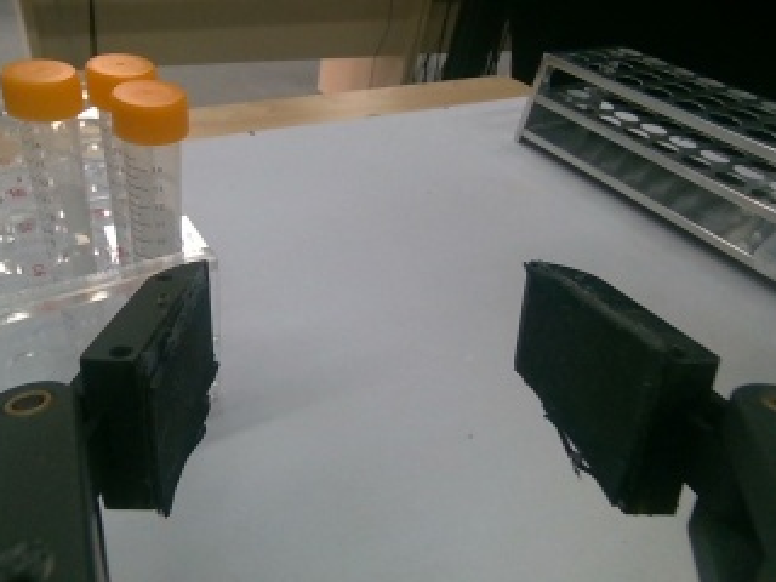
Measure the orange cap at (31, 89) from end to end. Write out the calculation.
True size: about 2.0 cm
Opposite edges: (1, 89), (78, 89)
Apparent size = 78 - 1 = 77 px
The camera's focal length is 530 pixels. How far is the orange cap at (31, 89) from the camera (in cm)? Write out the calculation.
Depth = focal length * true size / apparent size = 530 * 2.0 / 77 = 13.8 cm
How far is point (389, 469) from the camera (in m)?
0.20
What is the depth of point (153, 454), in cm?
7.2
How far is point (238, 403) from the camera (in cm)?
21.7
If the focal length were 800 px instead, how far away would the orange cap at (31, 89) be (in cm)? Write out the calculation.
Depth = focal length * true size / apparent size = 800 * 2.0 / 77 = 20.8 cm
